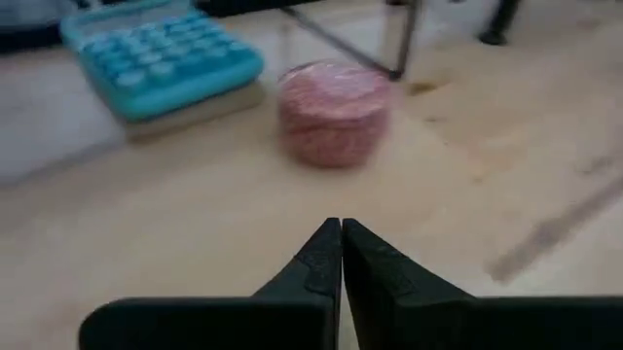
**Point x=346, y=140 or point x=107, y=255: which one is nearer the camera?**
point x=107, y=255

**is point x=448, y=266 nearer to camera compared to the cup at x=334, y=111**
Yes.

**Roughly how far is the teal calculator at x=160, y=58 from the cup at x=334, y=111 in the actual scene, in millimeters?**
132

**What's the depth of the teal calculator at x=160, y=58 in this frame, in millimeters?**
210

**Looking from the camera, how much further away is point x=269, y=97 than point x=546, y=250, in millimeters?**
85

